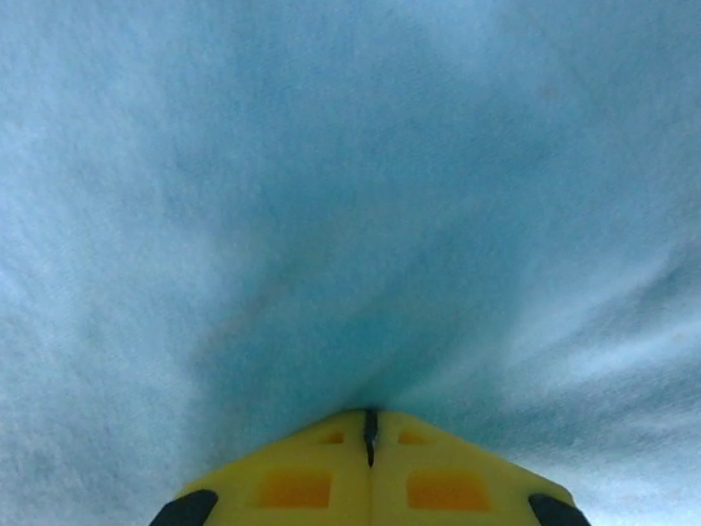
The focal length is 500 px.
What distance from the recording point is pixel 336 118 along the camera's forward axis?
72 mm

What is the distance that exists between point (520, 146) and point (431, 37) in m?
0.022

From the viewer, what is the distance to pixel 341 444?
7.7cm

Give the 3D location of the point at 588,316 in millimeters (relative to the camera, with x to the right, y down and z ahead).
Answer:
(42, 9, 86)

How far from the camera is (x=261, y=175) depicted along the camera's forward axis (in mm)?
75

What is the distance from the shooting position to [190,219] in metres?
0.076

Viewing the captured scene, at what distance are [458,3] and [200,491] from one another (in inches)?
2.98

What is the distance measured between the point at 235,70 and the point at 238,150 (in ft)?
0.037

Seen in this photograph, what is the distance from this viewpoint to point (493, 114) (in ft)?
0.249

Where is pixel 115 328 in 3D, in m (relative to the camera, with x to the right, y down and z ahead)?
(-0.038, 0.011, 0.081)

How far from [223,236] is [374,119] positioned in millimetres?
29

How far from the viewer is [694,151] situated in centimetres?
7.6

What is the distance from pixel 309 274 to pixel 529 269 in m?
0.037

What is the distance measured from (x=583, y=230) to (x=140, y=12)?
75 mm

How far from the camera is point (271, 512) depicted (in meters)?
0.059

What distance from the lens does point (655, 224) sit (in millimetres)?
81

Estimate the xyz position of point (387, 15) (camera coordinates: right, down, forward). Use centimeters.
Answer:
(0.5, -3.5, 7.0)

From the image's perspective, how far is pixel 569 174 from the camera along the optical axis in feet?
0.261
